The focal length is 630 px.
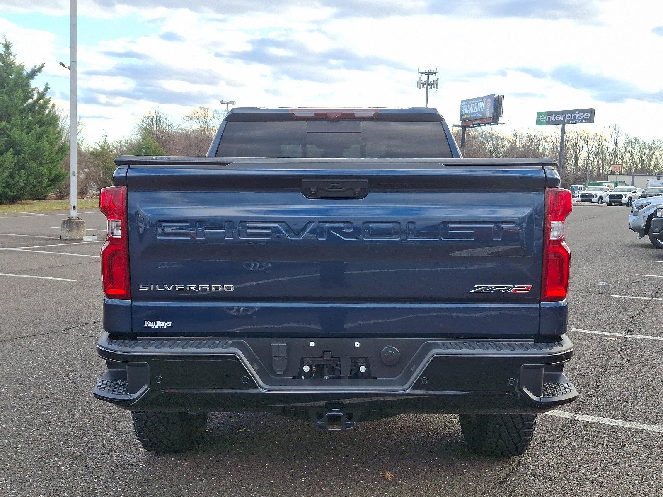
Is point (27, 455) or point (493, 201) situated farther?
point (27, 455)

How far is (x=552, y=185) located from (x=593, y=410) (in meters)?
2.44

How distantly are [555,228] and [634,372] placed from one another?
3418mm

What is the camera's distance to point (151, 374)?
2941 millimetres

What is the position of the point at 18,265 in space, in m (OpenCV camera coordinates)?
(-5.87, 0.31, 11.78)

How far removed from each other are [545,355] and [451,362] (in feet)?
1.42

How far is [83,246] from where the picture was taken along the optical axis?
49.7 feet

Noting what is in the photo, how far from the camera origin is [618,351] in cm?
634

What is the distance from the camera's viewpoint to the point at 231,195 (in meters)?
2.92

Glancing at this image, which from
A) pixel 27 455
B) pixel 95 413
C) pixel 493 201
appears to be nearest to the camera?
pixel 493 201

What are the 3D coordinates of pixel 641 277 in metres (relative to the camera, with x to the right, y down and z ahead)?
(5.69, 0.54, 11.52)

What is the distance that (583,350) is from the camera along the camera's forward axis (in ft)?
20.8

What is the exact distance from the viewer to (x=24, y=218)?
2378 centimetres

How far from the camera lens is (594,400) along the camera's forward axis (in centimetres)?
482

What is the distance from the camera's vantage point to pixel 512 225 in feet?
9.48

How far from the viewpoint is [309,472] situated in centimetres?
352

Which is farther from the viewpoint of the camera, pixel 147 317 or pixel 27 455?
pixel 27 455

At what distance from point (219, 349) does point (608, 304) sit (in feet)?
24.2

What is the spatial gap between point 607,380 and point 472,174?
3.35m

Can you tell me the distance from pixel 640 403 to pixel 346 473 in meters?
2.61

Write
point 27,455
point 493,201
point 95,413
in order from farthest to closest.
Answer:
point 95,413
point 27,455
point 493,201

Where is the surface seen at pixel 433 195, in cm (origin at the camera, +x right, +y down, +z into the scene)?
(47, -25, 292)

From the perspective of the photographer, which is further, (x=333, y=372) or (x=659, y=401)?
(x=659, y=401)
